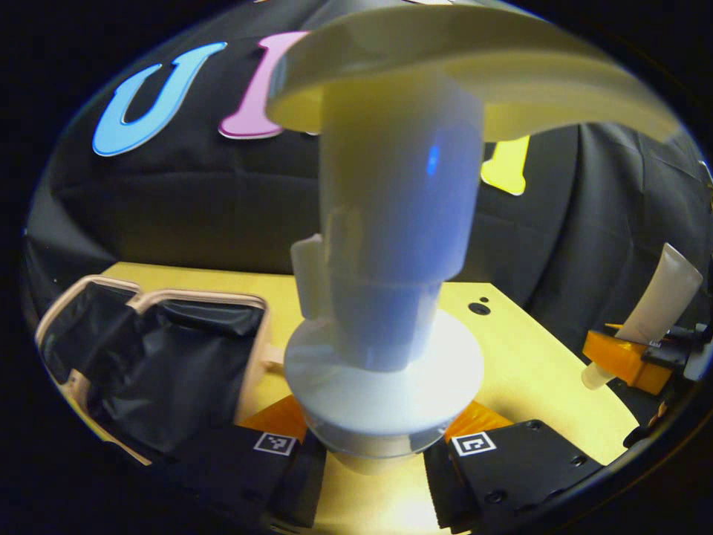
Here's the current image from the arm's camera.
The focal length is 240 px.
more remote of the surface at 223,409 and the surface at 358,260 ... surface at 223,409
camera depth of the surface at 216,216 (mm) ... 416
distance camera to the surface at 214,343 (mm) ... 285
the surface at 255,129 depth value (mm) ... 315
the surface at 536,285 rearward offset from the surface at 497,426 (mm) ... 560
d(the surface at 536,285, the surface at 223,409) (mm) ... 863
